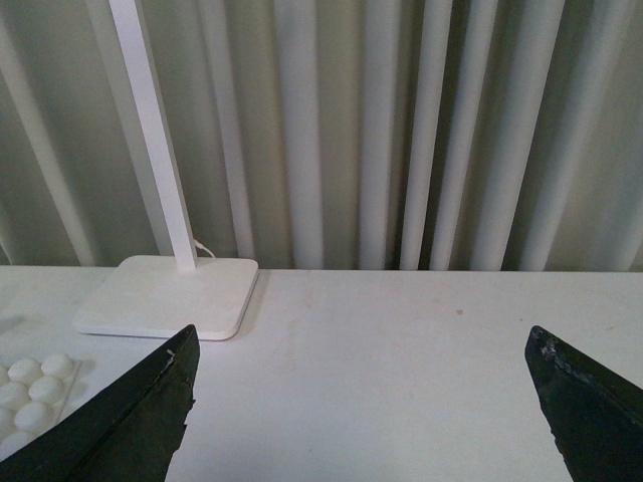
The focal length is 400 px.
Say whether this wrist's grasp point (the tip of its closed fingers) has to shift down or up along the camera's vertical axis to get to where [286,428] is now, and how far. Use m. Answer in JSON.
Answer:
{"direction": "down", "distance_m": 0.151}

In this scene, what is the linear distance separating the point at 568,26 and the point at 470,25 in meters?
0.121

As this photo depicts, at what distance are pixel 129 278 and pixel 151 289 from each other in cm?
4.9

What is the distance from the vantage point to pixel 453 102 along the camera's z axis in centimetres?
50.7

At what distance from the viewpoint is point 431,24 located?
0.447 metres

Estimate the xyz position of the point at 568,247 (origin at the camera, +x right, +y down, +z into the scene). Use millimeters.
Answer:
(378, 3, 609)

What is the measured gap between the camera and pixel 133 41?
0.409 m

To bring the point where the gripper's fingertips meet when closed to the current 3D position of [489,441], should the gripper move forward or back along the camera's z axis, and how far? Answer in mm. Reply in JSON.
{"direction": "forward", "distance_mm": 261}

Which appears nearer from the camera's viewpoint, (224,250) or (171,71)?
(171,71)

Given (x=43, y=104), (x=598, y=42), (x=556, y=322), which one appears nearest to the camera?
(x=598, y=42)

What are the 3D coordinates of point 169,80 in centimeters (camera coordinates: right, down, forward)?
(-20.6, -22.4, 53.8)

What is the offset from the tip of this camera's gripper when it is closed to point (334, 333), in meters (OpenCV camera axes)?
(0.007, 0.085, 0.389)

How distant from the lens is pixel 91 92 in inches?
21.58

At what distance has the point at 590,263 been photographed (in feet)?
2.059

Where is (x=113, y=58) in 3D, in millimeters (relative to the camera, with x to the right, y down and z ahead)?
(-266, -238, 504)

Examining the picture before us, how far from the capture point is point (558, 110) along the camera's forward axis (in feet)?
1.639

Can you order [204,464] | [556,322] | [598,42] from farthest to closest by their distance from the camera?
[556,322] → [598,42] → [204,464]

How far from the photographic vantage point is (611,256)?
1.976 ft

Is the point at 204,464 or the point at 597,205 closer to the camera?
the point at 204,464

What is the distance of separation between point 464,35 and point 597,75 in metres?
0.159

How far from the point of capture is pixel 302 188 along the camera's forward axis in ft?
1.924

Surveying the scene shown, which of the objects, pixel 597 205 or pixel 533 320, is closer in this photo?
pixel 533 320

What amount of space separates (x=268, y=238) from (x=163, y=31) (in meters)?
0.323

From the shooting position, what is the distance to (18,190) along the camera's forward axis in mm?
631

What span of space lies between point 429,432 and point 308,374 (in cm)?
13.6

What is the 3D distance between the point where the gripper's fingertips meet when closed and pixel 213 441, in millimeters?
330

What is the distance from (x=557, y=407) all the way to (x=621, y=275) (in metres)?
0.627
